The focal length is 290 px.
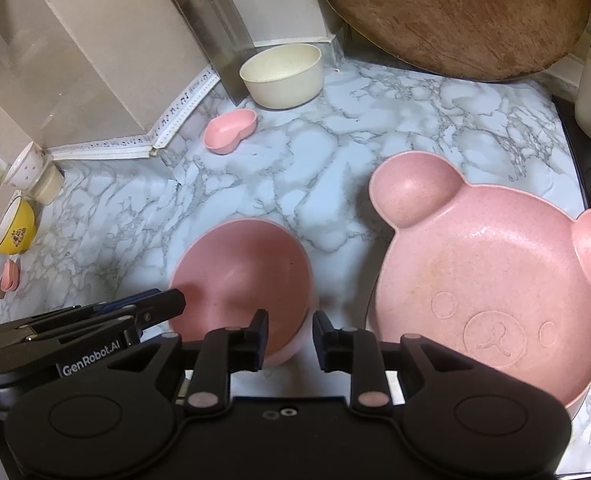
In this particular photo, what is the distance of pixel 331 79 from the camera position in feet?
1.259

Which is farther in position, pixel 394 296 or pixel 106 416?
pixel 394 296

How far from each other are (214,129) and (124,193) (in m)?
0.170

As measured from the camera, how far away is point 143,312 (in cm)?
15.0

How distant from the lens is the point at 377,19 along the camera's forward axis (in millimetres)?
289

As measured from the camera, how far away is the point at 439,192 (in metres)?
0.205

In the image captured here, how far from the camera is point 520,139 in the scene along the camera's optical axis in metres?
0.260

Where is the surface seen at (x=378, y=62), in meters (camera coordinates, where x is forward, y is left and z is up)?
(0.386, -0.134, 0.284)

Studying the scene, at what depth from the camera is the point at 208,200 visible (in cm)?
32.2

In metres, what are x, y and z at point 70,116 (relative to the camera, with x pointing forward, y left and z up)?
(0.307, 0.336, 0.190)

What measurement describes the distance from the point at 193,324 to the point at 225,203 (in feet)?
0.524

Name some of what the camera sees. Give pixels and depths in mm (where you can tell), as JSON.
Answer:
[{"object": "cream bowl", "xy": [280, 74]}, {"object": "yellow cup", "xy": [16, 230]}, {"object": "small pink heart dish", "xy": [230, 131], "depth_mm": 367}, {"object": "pink bear-shaped plate", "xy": [482, 272], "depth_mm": 184}]

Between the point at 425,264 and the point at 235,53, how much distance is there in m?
0.385

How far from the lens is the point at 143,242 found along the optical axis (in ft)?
1.048

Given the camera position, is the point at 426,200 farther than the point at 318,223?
No

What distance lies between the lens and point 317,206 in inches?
11.04

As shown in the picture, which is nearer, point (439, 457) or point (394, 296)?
point (439, 457)

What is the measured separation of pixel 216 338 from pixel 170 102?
0.339 metres
